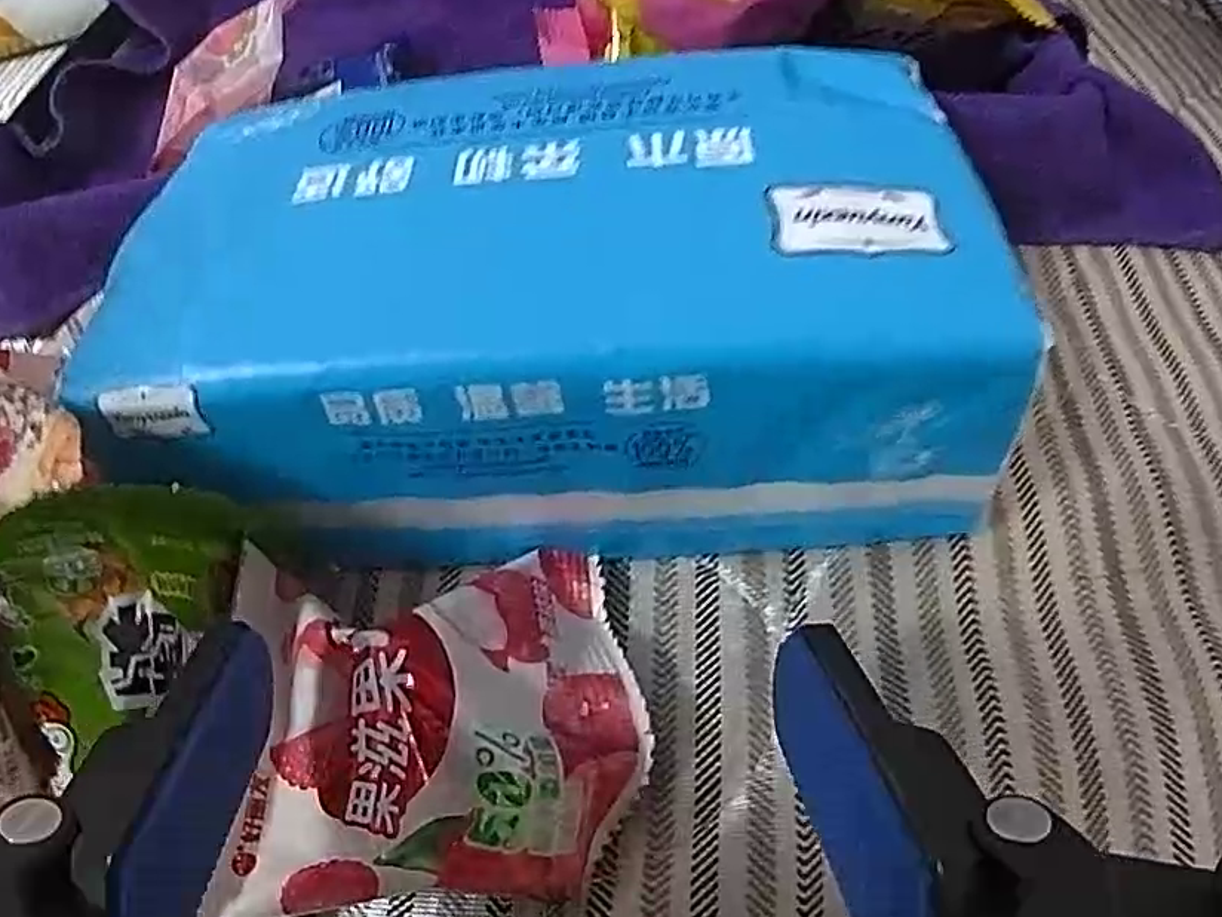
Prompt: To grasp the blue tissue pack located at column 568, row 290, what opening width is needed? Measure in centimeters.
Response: 9.0 cm

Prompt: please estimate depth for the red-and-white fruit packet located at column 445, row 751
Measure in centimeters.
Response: 12.1 cm

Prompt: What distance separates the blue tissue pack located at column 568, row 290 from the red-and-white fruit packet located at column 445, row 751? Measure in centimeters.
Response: 6.7 cm

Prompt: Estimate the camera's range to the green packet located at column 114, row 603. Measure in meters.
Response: 0.119 m

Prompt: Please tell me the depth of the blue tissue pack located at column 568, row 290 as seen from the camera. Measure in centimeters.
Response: 12.9 cm

